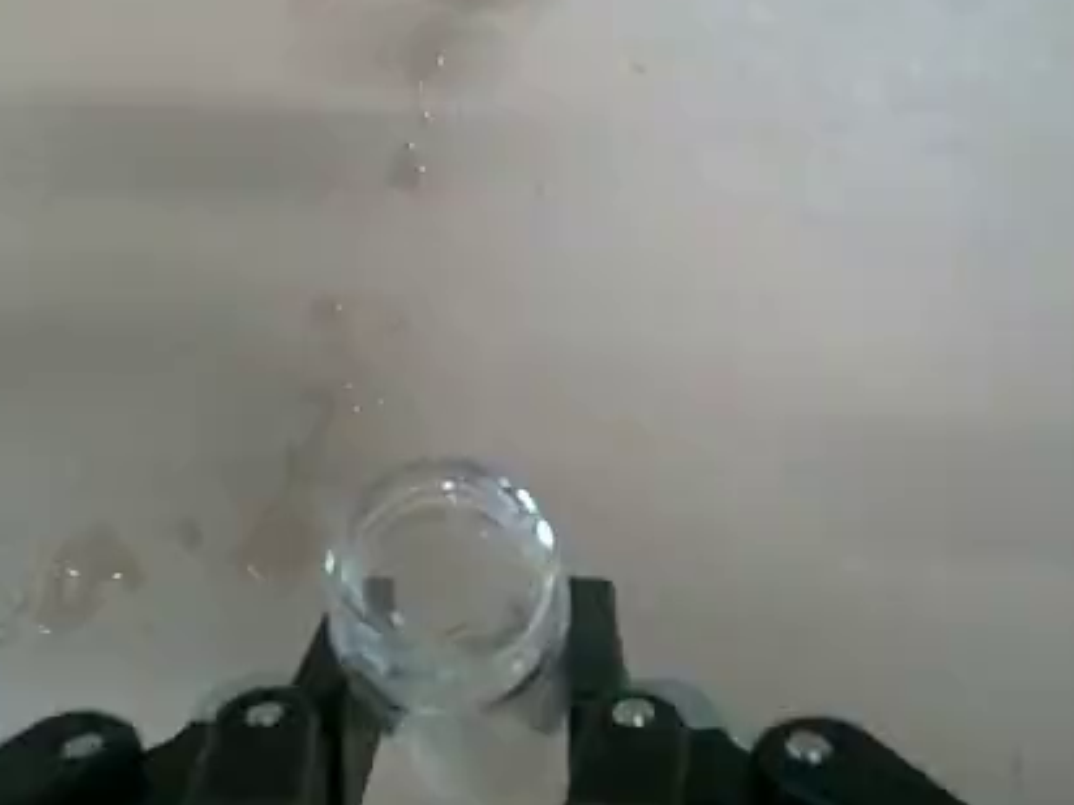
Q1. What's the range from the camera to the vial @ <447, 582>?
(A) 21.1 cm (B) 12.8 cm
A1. (B)

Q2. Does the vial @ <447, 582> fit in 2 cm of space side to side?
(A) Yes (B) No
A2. (B)

